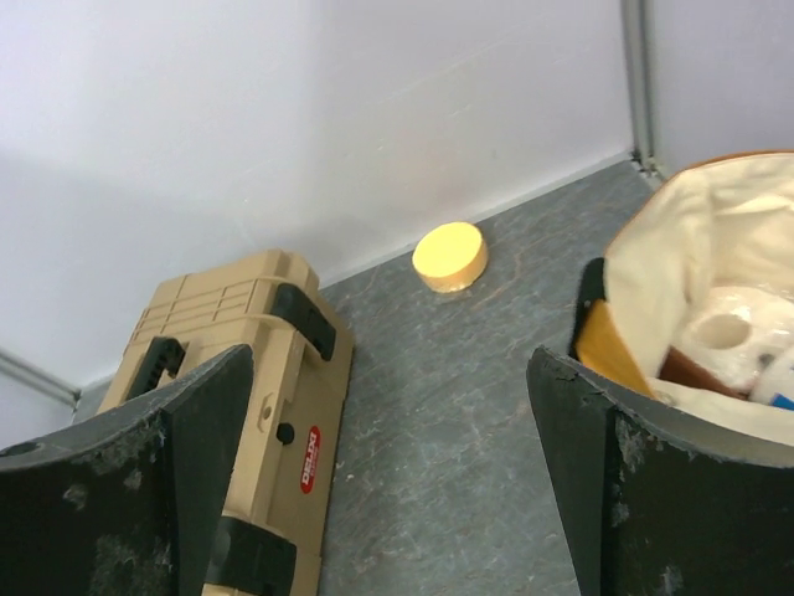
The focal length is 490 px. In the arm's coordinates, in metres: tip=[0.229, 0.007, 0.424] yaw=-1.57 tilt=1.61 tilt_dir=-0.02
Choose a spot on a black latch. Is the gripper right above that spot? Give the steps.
Black latch: at (293, 307)
Where the gripper would land: below the image
Error right in the image ≈ -0.223 m
Error up in the image ≈ 0.274 m
Image right, in the arm's axes = (cos(yaw), sin(yaw)) = (cos(-1.57), sin(-1.57)) = (0.001, -1.000)
Image up, in the arm's axes = (-sin(yaw), cos(yaw)) = (1.000, 0.001)
Move = error right * image right + error up * image up = -0.223 * (0.001, -1.000) + 0.274 * (1.000, 0.001) = (0.274, 0.223) m
Goal = tip + move = (0.229, 0.007) + (0.274, 0.223) = (0.503, 0.230) m
Length of the move = sqrt(0.274^2 + 0.223^2) = 0.353 m
Lined up (within 0.02 m)? 0.353 >= 0.02, so no
